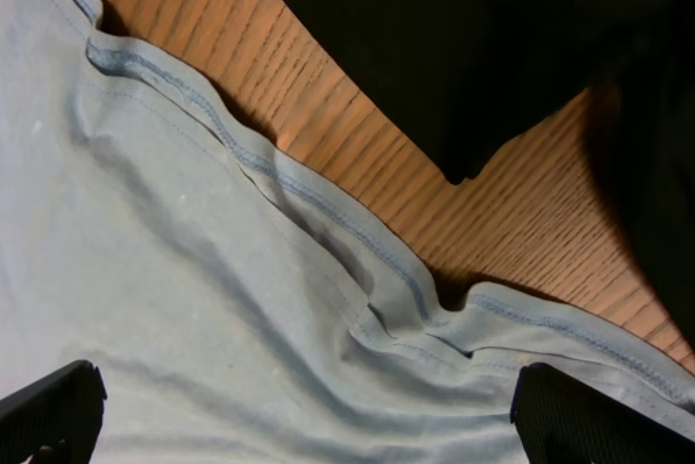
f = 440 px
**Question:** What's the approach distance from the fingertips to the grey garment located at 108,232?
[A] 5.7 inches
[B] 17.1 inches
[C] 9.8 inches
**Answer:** A

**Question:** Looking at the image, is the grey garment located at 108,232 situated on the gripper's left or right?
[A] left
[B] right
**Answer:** A

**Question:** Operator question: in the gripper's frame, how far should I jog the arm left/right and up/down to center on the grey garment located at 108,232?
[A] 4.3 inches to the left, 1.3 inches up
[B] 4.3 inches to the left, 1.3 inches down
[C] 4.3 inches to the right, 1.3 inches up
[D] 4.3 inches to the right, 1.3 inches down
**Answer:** B

